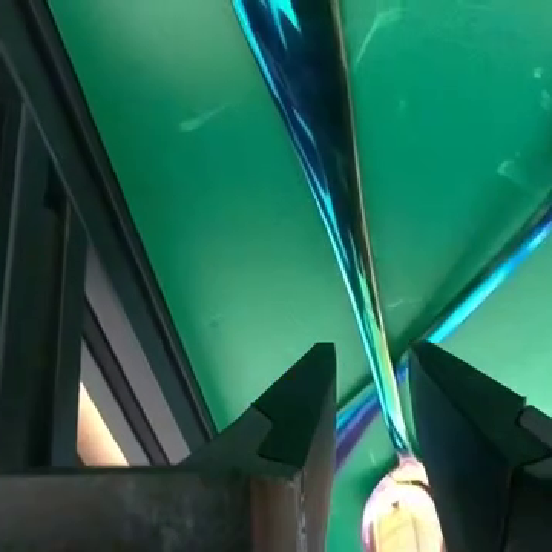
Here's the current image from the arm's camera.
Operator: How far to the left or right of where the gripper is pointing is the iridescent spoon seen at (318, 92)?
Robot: Something like 12 mm left.
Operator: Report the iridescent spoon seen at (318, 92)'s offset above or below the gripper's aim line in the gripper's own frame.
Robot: Move 57 mm up.
